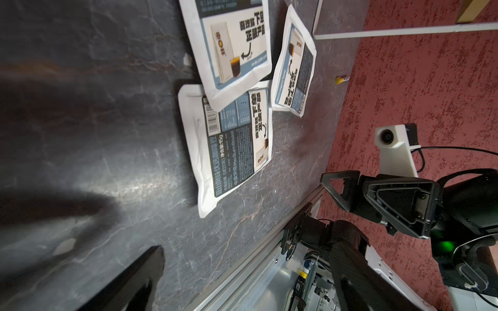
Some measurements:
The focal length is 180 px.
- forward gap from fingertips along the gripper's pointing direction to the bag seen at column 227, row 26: 80 mm.
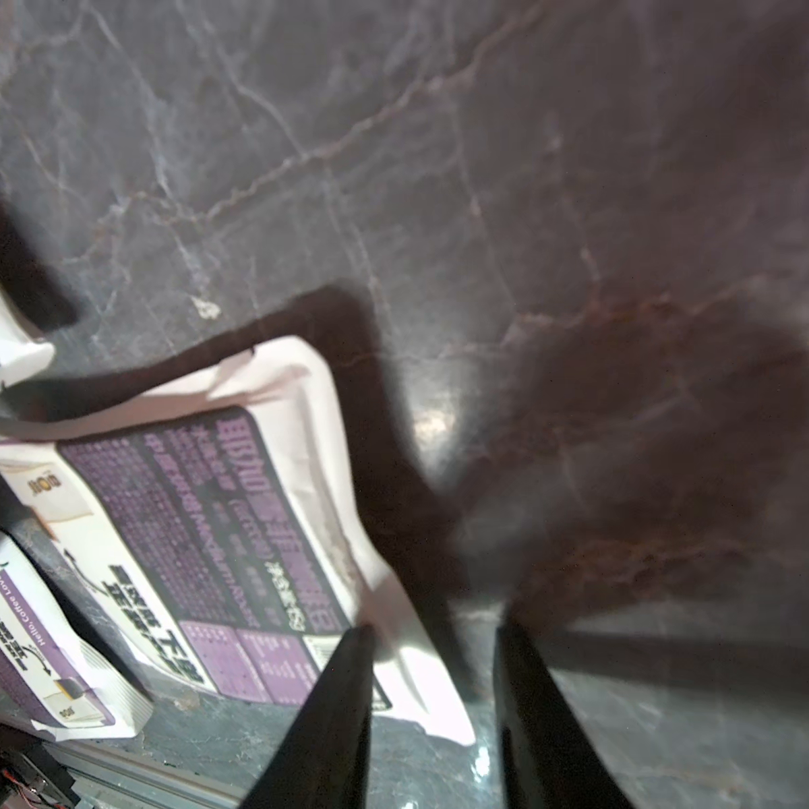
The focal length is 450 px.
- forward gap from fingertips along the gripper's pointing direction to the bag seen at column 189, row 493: 10 mm.
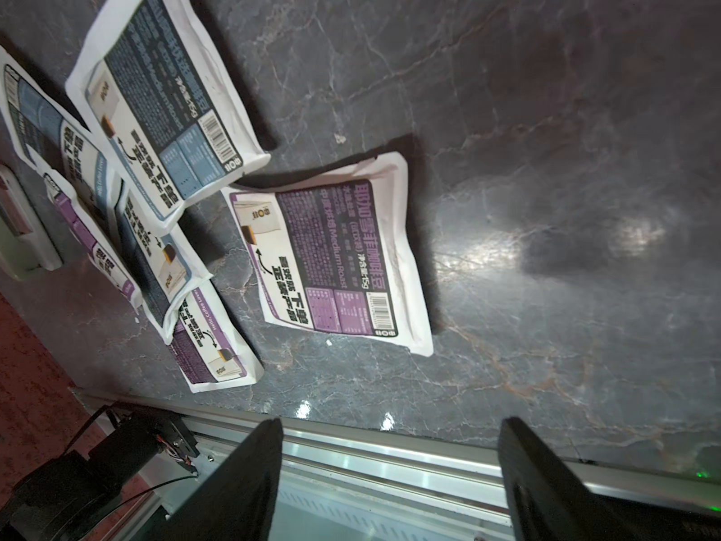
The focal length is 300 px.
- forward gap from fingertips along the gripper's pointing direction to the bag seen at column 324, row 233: 83 mm.
